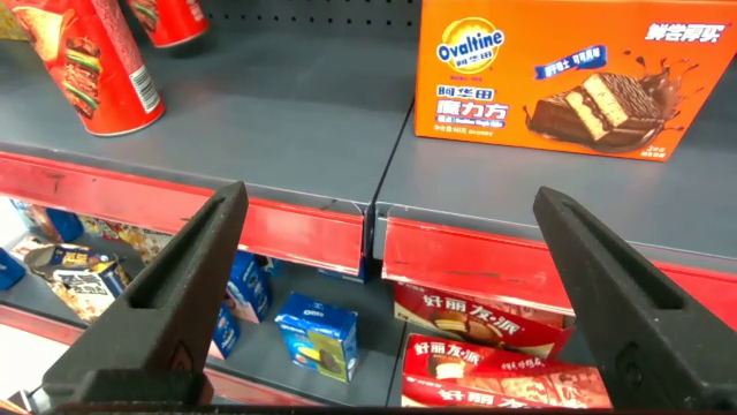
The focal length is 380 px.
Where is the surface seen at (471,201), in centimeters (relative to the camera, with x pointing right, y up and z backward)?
(6.7, 0.3, -24.1)

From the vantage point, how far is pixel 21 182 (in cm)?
31.6

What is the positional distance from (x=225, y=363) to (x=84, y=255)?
0.28m

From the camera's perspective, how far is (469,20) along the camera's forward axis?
230mm

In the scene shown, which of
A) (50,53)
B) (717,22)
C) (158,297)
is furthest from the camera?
(50,53)

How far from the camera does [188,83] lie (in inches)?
15.66

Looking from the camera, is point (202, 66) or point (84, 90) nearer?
point (84, 90)

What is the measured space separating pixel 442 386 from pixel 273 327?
0.30 metres

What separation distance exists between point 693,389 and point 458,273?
6.80 inches

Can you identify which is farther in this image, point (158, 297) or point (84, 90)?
point (84, 90)

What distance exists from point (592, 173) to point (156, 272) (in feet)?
0.88

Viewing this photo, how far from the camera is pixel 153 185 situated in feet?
0.92

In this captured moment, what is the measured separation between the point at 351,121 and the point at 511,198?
0.497ft

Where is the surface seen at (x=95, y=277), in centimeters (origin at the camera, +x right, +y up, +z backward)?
(-41.7, -10.8, -56.6)

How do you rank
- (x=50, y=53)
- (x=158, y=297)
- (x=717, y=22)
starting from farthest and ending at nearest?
(x=50, y=53), (x=717, y=22), (x=158, y=297)

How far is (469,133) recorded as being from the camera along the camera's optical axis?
0.928 ft

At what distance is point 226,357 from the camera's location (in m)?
0.60

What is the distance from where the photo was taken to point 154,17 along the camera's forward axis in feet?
1.28

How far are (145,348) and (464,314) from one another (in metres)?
0.55

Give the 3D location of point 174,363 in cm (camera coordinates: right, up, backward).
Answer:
(-3.7, -3.0, -7.2)

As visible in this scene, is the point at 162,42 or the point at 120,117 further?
the point at 162,42

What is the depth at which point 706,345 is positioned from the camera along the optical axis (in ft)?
0.22

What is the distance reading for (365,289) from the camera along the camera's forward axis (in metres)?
0.68
